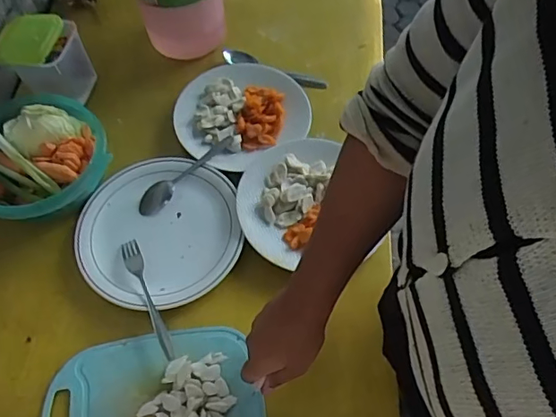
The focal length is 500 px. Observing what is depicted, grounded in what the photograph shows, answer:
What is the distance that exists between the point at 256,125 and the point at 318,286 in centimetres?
32.5

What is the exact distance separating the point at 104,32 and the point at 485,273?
2.648ft

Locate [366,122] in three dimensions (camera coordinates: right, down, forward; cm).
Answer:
(7.4, -7.1, 42.0)

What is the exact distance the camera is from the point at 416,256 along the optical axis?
297 mm

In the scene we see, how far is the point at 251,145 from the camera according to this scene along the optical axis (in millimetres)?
731

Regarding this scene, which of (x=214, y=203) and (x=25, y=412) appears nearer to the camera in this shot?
(x=25, y=412)

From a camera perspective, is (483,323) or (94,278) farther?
(94,278)

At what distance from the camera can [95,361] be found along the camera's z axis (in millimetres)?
586

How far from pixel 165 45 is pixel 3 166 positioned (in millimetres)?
321

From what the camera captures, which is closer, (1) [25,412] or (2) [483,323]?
(2) [483,323]

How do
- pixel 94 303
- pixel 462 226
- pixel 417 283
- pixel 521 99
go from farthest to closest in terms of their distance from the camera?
pixel 94 303 → pixel 417 283 → pixel 462 226 → pixel 521 99

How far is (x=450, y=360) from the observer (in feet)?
0.87

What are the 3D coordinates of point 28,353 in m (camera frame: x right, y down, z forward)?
(-0.304, 0.178, 0.600)

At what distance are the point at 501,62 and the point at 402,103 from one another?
14.7cm

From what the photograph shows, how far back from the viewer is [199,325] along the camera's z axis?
0.61 m

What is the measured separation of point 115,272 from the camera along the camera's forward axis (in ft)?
2.06

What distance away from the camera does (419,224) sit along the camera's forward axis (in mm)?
298

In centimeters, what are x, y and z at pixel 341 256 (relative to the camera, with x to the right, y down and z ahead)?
(6.2, 4.7, 48.2)

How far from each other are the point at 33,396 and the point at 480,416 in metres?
0.52

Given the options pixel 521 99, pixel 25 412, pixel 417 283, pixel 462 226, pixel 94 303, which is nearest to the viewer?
pixel 521 99

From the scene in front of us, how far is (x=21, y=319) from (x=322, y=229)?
0.41m

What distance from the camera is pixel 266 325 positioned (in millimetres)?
519

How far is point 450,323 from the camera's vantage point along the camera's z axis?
0.865 ft
